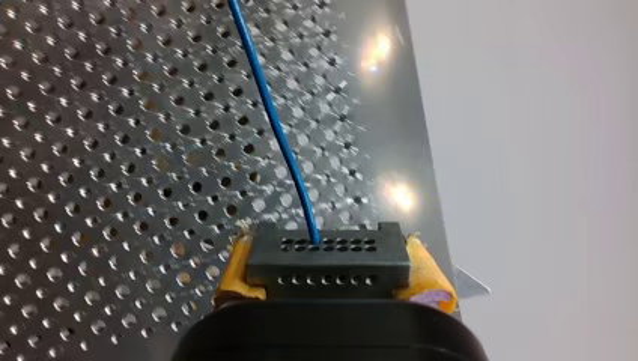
Distance of the surface at (602,125) from the lens in cm? Use a full sentence.

Along the camera's viewing axis, the surface at (602,125) is 37.0 cm out.

Figure out whether the surface at (69,268) or the surface at (536,337) is nearer the camera. Use a full sentence.

Of the surface at (536,337) and the surface at (69,268), the one in front from the camera's view is the surface at (69,268).

Could you work out the distance between the surface at (69,268) and the surface at (536,337) in cm? Use a full sentence.

In the real scene, the surface at (69,268) and the surface at (536,337) are separated by 35.4 cm, point to point.

The surface at (604,334) and the surface at (148,89): which one is nearer to the camera? Use a full sentence.

Checking the surface at (604,334) against the surface at (148,89), the one with less depth is the surface at (148,89).

